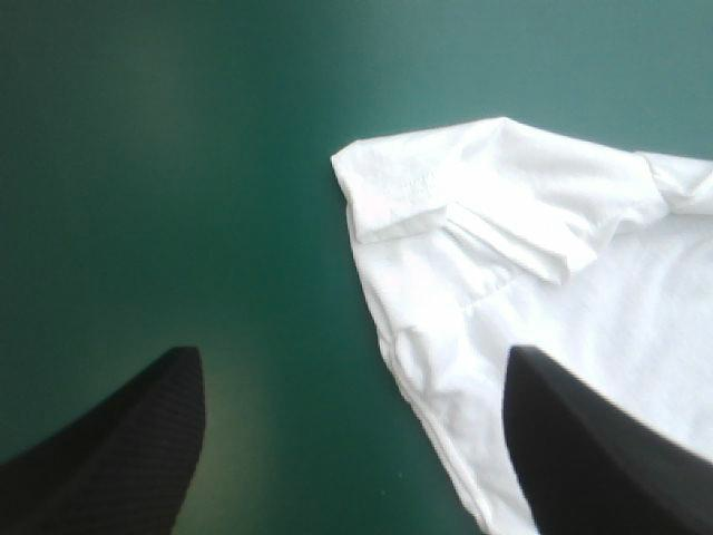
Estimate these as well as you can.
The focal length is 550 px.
distance camera to pixel column 350, row 205: 309 mm
distance camera to pixel column 633, row 396: 282 mm
distance camera to pixel column 433, row 49: 320 mm
distance camera to pixel column 480, row 185: 303 mm
distance camera to pixel column 287, row 495: 300 mm
